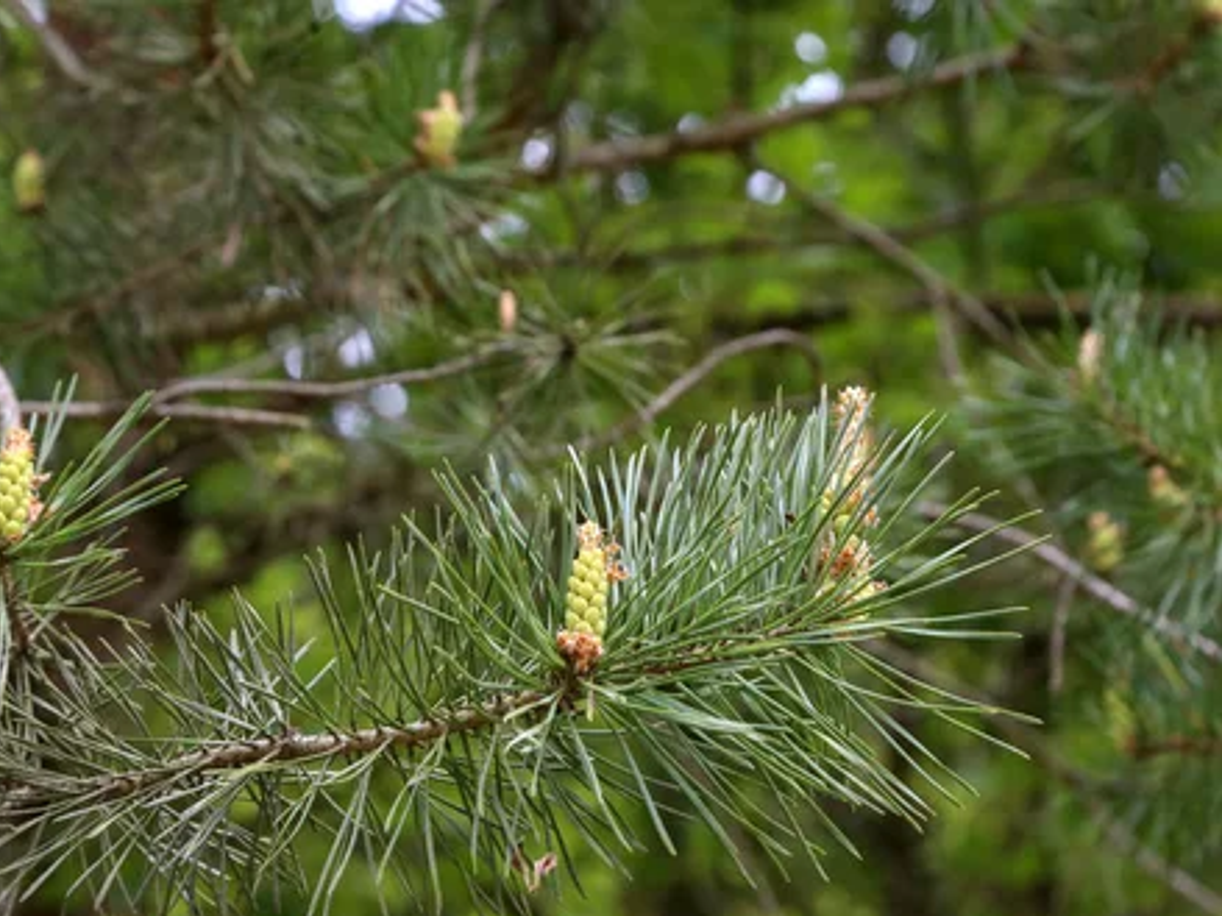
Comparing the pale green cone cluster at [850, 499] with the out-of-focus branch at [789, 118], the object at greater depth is the out-of-focus branch.
